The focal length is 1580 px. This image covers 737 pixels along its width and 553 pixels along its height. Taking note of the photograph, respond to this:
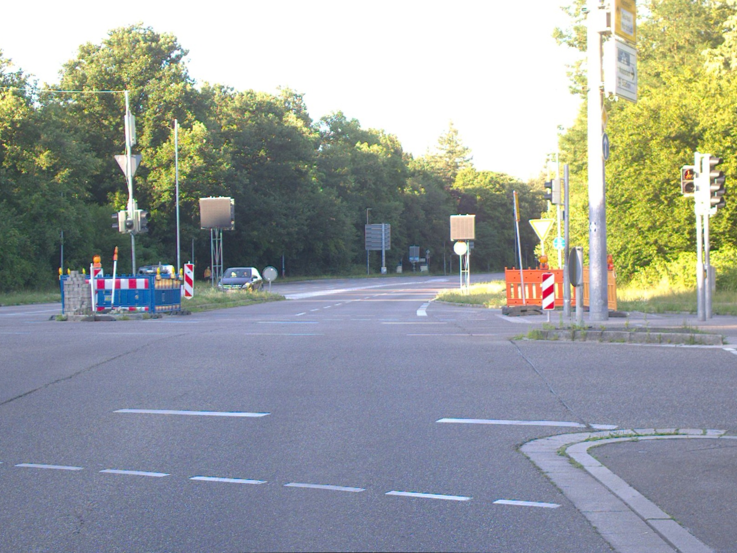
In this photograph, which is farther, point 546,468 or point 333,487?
point 546,468

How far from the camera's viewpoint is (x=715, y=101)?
2430 inches

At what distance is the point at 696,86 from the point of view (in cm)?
6496

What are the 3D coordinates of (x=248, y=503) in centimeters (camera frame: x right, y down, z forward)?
(-71, 133, 930)

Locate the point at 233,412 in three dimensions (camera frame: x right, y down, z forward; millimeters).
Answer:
(-1221, 1224, 14307)

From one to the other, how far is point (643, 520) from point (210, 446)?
410 cm

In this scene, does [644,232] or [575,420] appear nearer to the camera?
[575,420]

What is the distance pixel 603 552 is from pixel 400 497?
5.89 feet

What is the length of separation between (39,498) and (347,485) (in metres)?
1.92

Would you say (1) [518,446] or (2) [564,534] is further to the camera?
(1) [518,446]

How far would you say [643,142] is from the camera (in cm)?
6086

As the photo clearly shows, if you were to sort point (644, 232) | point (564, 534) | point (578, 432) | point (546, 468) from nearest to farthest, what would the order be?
point (564, 534)
point (546, 468)
point (578, 432)
point (644, 232)

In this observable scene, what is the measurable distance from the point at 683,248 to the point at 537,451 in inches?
1982

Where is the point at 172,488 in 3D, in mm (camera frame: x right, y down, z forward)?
(-1235, 1329, 9942)

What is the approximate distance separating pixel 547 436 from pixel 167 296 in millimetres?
31295

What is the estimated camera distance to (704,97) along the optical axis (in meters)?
62.9

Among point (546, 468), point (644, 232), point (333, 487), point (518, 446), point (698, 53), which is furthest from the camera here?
point (698, 53)

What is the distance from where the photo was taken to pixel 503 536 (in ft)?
27.2

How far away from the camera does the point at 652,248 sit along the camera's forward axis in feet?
201

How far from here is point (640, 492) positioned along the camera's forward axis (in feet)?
31.8

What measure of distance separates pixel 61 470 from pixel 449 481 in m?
2.67

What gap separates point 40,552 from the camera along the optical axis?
787 centimetres

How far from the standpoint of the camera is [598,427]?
12822mm
